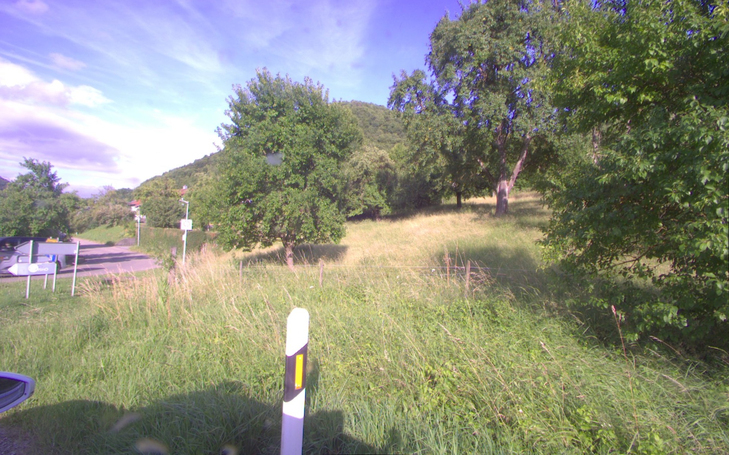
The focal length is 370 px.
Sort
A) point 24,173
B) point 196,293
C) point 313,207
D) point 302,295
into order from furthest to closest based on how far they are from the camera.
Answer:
point 24,173 → point 313,207 → point 196,293 → point 302,295

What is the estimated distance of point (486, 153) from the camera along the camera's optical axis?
25732 mm

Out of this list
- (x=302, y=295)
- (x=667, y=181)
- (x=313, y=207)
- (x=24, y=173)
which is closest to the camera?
(x=667, y=181)

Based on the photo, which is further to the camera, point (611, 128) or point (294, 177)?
point (294, 177)

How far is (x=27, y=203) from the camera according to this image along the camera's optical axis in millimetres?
22122

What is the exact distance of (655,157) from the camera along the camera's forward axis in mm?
3582

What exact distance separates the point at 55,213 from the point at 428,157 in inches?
991

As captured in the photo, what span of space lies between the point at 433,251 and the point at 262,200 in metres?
8.22

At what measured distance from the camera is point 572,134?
5.46 meters

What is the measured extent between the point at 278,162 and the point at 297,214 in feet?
12.2

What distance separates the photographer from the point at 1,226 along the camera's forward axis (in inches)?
819

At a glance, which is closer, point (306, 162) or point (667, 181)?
point (667, 181)

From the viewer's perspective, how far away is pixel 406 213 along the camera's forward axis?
42236 millimetres

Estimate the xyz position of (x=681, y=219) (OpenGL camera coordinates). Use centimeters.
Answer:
(476, 22, -560)

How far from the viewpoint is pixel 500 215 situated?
26.0m

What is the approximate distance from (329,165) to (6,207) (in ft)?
65.2

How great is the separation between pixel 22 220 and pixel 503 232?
27.0 meters

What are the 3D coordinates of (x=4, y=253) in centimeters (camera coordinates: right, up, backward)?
(-1652, -85, -1708)

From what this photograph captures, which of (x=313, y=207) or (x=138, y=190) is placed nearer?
(x=313, y=207)

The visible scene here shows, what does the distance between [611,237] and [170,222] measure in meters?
50.4

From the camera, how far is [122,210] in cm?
6319

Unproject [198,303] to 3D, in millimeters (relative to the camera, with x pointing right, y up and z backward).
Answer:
(-3501, -1399, -7834)

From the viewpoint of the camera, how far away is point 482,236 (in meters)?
18.2
